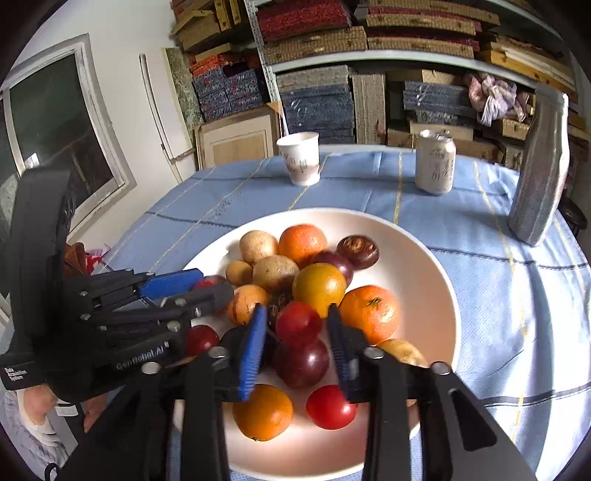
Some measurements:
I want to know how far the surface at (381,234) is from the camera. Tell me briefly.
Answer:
Approximately 8.6 inches.
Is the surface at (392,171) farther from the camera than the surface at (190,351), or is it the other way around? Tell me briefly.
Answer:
The surface at (392,171), it's more distant.
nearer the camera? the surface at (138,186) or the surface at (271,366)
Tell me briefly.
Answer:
It's the surface at (271,366).
